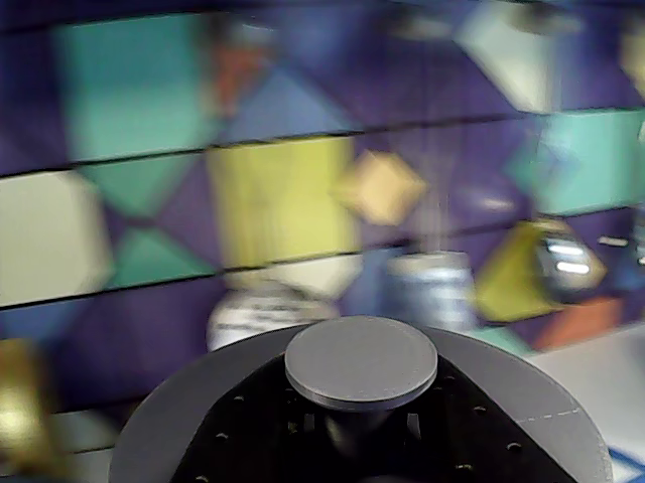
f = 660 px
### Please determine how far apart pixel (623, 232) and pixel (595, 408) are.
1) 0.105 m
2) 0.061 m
1)

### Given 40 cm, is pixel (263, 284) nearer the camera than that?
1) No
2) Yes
2)

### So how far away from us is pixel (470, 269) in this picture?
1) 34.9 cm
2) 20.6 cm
1)

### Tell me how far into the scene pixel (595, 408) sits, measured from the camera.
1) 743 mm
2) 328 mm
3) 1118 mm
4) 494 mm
2)

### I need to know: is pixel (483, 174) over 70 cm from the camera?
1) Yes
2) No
2)

